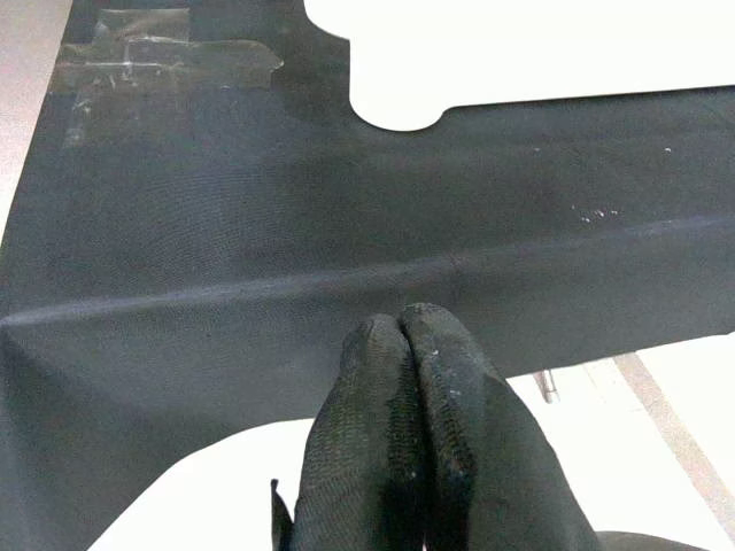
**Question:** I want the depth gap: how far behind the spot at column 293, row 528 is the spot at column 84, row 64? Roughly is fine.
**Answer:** About 21 centimeters.

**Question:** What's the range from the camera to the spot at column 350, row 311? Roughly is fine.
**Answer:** About 21 centimeters.

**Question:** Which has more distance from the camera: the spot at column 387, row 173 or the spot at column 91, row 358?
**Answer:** The spot at column 387, row 173.

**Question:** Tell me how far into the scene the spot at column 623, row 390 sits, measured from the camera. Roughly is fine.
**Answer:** About 95 centimeters.

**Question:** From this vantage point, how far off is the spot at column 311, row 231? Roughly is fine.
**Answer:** About 21 centimeters.

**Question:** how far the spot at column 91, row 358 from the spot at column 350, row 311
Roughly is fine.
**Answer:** About 11 centimeters.

